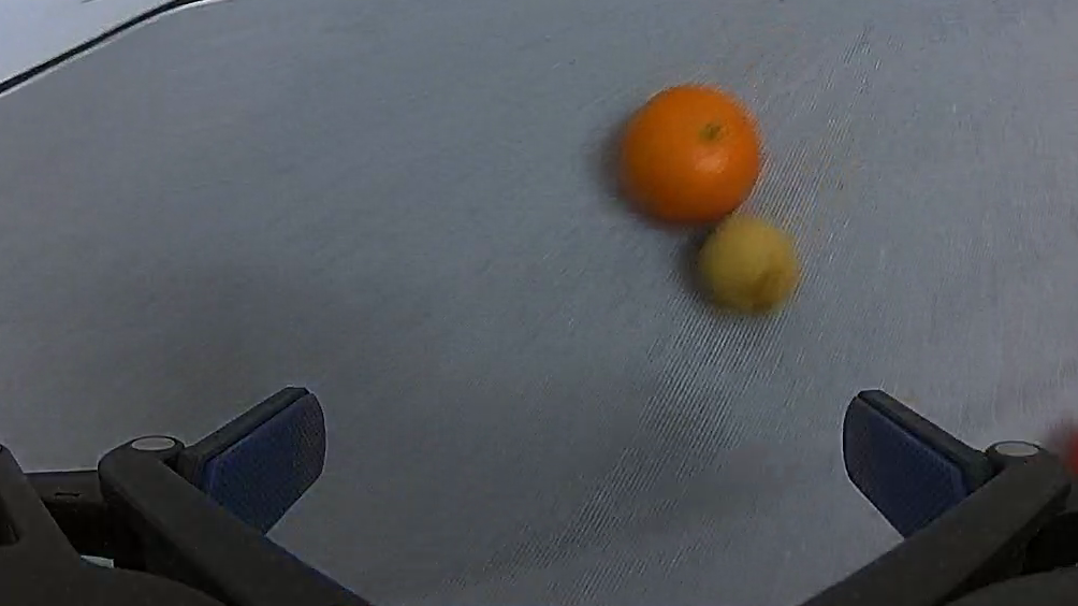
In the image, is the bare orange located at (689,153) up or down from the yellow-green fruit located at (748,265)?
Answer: up
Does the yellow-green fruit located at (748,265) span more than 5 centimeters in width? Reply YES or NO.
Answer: NO
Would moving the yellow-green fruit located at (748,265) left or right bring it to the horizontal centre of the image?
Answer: left
